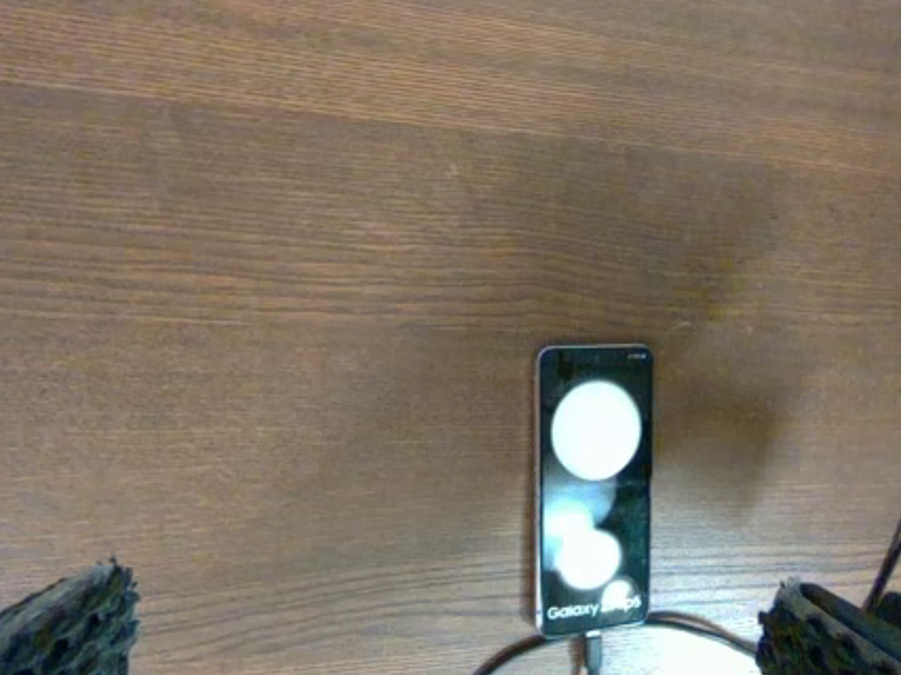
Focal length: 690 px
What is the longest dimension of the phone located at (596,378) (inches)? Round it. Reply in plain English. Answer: It's 6 inches long.
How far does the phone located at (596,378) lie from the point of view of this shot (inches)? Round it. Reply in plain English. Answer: The depth is 15 inches.
